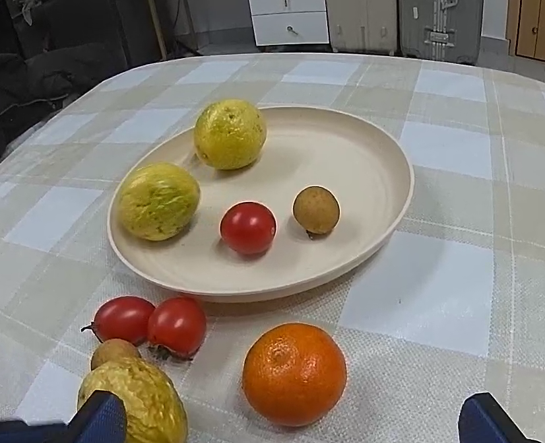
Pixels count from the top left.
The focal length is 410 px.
What's the as-the-crow-flies distance from the tomato near (x=247, y=226) to the checked cloth near (x=504, y=291)?
Roughly 6.0 inches in a straight line.
From where this photo was taken, how far away is the small brown longan near (x=315, y=208)?
It's 9.4 inches away.
depth from camera for the point at (x=185, y=207)
Somewhere near 10.0 inches.
What distance is the tomato near (x=247, y=226) from the camera at?
It's 9.1 inches away.
